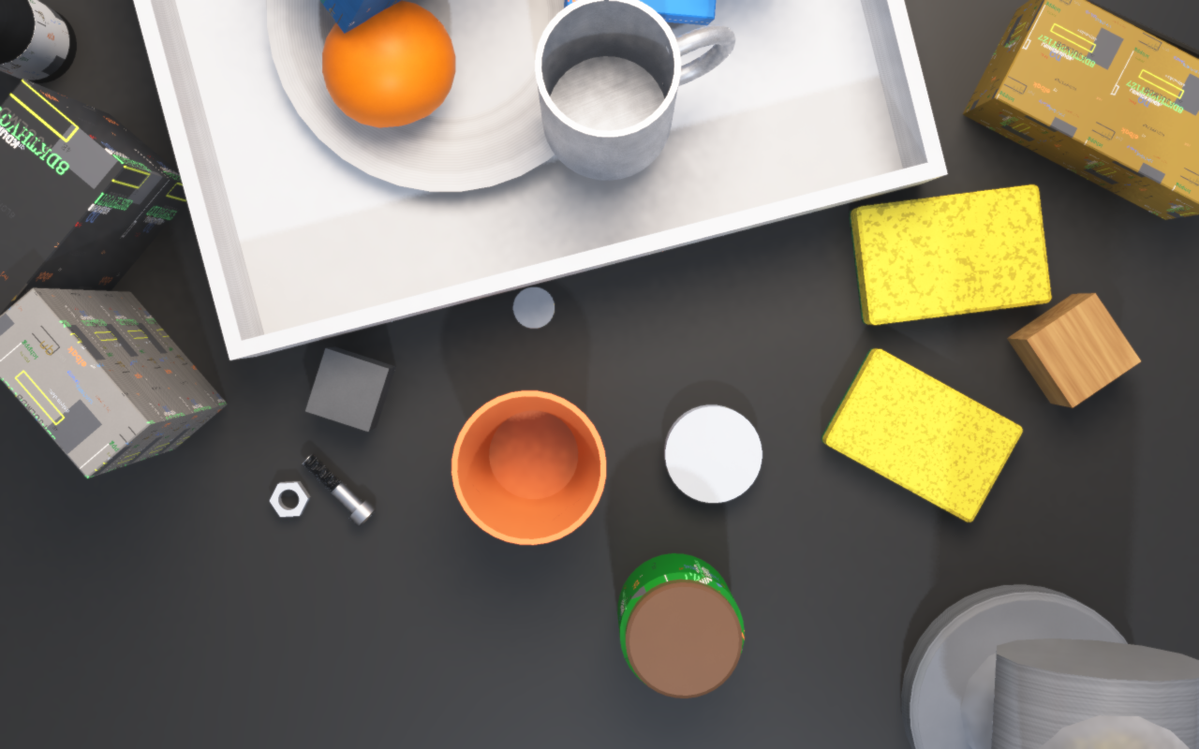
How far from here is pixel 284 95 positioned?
3.316ft

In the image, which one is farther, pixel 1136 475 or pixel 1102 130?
pixel 1136 475

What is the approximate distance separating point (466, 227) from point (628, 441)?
0.511 feet

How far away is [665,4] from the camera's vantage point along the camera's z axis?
967 millimetres

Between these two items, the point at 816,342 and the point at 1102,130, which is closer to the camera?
the point at 1102,130

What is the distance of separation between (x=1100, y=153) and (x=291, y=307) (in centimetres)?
46.1

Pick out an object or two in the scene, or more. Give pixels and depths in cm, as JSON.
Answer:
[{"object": "block", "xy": [1073, 349], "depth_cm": 97.6}, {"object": "mug", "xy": [616, 83], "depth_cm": 98.7}]

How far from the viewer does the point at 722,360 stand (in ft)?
3.350

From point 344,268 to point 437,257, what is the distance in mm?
55

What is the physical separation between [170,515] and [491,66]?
32.1 centimetres

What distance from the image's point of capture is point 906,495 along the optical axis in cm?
102.5

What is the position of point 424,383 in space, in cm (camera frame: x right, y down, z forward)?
(-10.2, 0.5, 102.0)

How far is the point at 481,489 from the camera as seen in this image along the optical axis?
3.208ft

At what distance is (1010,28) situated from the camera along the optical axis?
100.2 cm

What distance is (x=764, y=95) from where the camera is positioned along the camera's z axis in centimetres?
101.3

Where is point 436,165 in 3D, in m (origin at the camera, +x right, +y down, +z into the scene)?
(-0.093, -0.120, 0.999)

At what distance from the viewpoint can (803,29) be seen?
1012 mm
